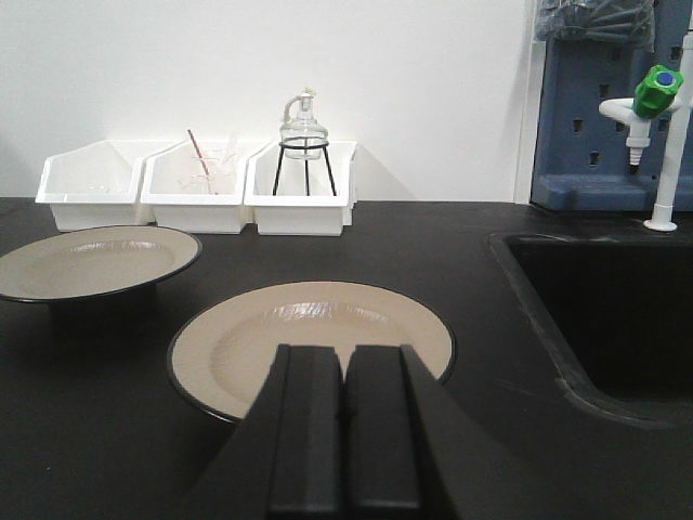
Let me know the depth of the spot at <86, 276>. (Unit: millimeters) approximately 590mm
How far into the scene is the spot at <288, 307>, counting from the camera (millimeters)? approximately 499mm
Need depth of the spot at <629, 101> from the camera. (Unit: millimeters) approximately 720mm
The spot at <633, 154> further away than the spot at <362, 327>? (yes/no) yes
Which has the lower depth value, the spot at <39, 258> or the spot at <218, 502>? the spot at <218, 502>
